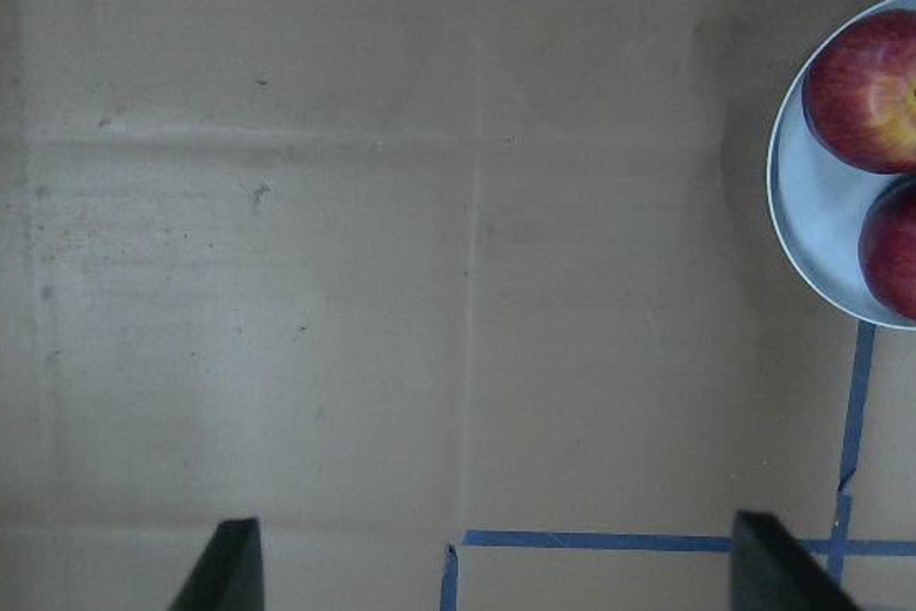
Query: Compute the displacement from the fingertips to the apple at pixel 883,85 in the end-effector frame.
[A] right 0.195 m, up 0.114 m and forward 0.210 m [B] left 0.195 m, up 0.114 m and forward 0.210 m [C] left 0.195 m, down 0.114 m and forward 0.210 m [D] right 0.195 m, down 0.114 m and forward 0.210 m
Result: A
